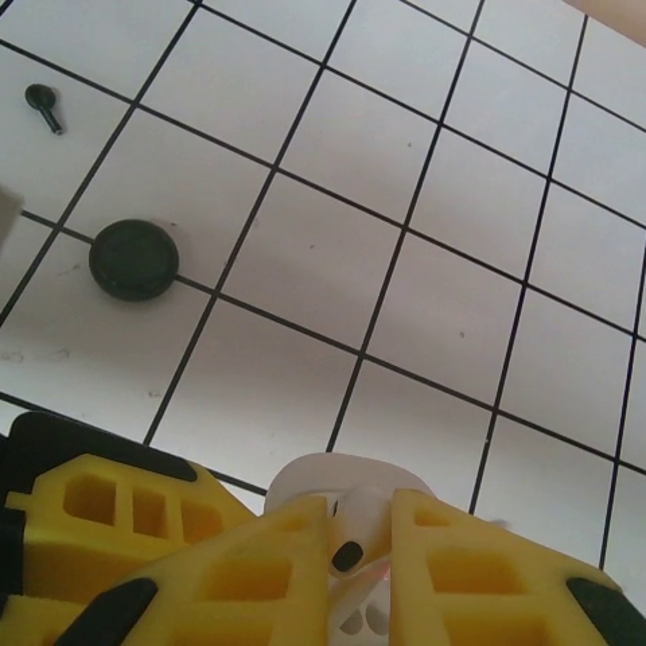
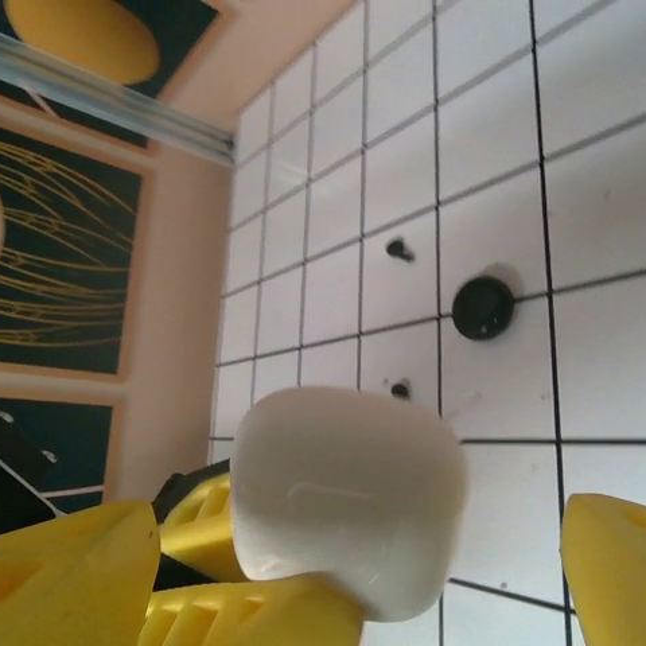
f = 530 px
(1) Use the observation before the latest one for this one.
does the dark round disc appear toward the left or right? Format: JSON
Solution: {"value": "left"}
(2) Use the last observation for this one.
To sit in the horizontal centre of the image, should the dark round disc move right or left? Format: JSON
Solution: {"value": "left"}
